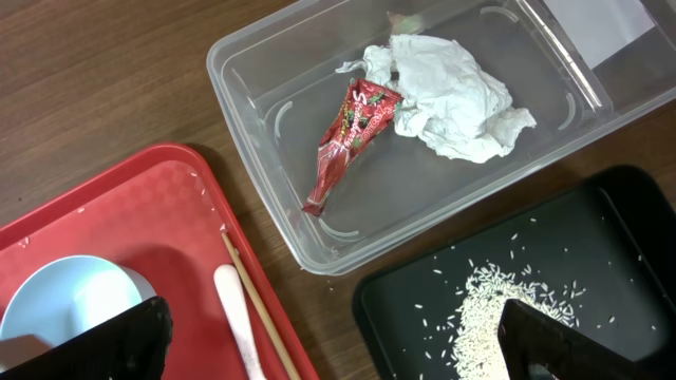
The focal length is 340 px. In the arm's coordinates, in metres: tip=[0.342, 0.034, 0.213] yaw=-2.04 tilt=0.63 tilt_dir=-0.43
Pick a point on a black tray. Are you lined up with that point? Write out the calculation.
Black tray: at (604, 225)
Going straight down, the gripper lands at: (342, 276)
Gap right in the image: about 0.241 m
Gap up in the image: about 0.047 m
Image right, in the arm's axes = (cos(yaw), sin(yaw)) = (cos(-2.04), sin(-2.04)) = (-0.452, -0.892)
Image up, in the arm's axes = (-sin(yaw), cos(yaw)) = (0.892, -0.452)
Move = gap right * image right + gap up * image up = 0.241 * (-0.452, -0.892) + 0.047 * (0.892, -0.452) = (-0.067, -0.236) m
Goal = tip + move = (0.342, 0.034) + (-0.067, -0.236) = (0.275, -0.202) m
Distance to move = sqrt((-0.067)^2 + (-0.236)^2) = 0.245 m
Lined up (within 0.02 m)? 0.245 >= 0.02, so no
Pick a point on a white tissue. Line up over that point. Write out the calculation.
White tissue: at (456, 112)
Going straight down, the gripper lands at: (342, 276)
Gap right in the image: about 0.092 m
Gap up in the image: about 0.132 m
Image right, in the arm's axes = (cos(yaw), sin(yaw)) = (cos(-2.04), sin(-2.04)) = (-0.452, -0.892)
Image up, in the arm's axes = (-sin(yaw), cos(yaw)) = (0.892, -0.452)
Move = gap right * image right + gap up * image up = 0.092 * (-0.452, -0.892) + 0.132 * (0.892, -0.452) = (0.076, -0.142) m
Goal = tip + move = (0.342, 0.034) + (0.076, -0.142) = (0.418, -0.108) m
Distance to move = sqrt(0.076^2 + (-0.142)^2) = 0.161 m
Lined up to begin with (within 0.02 m)? 0.161 >= 0.02, so no
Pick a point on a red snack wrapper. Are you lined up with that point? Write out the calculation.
Red snack wrapper: at (372, 101)
Going straight down, the gripper lands at: (342, 276)
Gap right in the image: about 0.027 m
Gap up in the image: about 0.158 m
Image right, in the arm's axes = (cos(yaw), sin(yaw)) = (cos(-2.04), sin(-2.04)) = (-0.452, -0.892)
Image up, in the arm's axes = (-sin(yaw), cos(yaw)) = (0.892, -0.452)
Move = gap right * image right + gap up * image up = 0.027 * (-0.452, -0.892) + 0.158 * (0.892, -0.452) = (0.129, -0.096) m
Goal = tip + move = (0.342, 0.034) + (0.129, -0.096) = (0.471, -0.062) m
Distance to move = sqrt(0.129^2 + (-0.096)^2) = 0.161 m
Lined up (within 0.02 m)? 0.161 >= 0.02, so no
